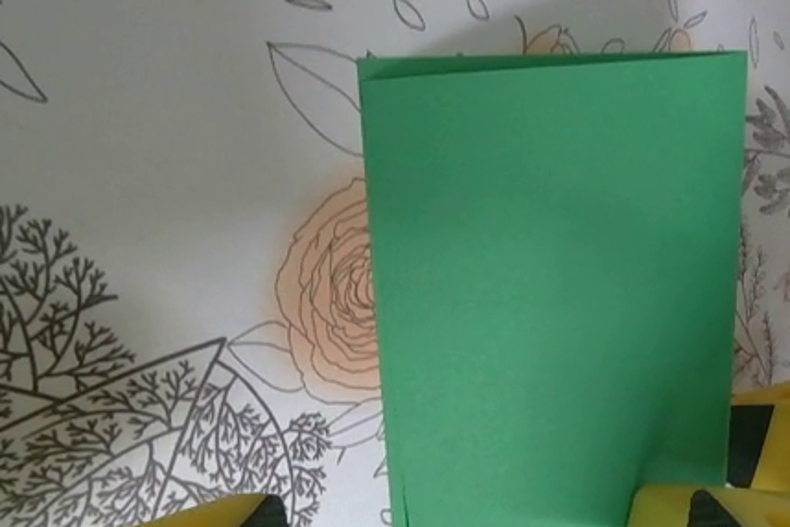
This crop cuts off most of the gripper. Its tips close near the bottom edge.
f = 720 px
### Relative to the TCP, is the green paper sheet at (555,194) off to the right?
Yes

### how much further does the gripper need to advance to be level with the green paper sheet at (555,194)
About 6.0 cm along the axis.

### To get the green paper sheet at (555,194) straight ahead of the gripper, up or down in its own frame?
You'd move up.

